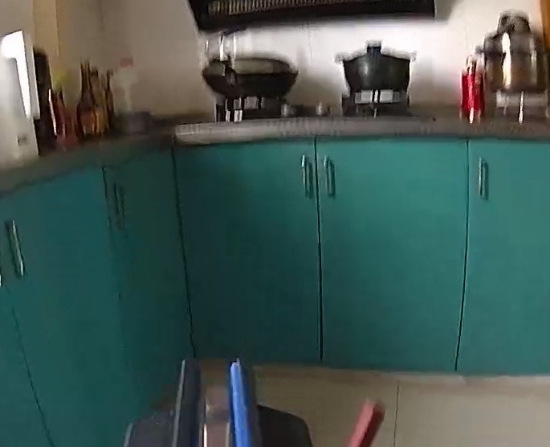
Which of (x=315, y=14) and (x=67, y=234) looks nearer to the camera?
(x=67, y=234)

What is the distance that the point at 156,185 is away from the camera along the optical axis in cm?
133.6

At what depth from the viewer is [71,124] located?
4.969ft

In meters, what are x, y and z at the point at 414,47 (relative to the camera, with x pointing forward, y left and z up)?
(1.683, -0.520, 0.643)

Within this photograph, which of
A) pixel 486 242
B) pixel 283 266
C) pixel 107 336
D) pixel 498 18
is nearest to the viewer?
pixel 107 336

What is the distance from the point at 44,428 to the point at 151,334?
1.597 feet

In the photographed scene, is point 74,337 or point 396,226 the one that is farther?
point 396,226

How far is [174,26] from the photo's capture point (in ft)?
6.033

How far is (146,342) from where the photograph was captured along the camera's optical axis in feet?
4.172

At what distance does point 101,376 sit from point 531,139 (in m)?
1.249

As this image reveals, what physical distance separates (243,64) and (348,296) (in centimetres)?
76.5

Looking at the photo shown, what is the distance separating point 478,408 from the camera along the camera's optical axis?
128.3cm

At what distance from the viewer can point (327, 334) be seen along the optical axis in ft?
4.843

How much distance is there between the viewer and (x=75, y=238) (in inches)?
38.55

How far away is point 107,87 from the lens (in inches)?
63.18

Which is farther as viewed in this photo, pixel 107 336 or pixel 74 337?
pixel 107 336

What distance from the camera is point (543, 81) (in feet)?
4.838

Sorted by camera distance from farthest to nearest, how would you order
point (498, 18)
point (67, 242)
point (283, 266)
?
point (498, 18)
point (283, 266)
point (67, 242)

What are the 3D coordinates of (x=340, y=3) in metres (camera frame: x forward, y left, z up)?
(1.639, -0.246, 0.783)

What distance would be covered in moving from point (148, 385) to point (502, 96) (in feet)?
4.873

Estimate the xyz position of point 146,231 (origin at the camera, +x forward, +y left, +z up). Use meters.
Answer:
(1.287, 0.341, -0.019)

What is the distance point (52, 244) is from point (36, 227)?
0.194ft

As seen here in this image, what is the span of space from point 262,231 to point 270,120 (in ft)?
1.053
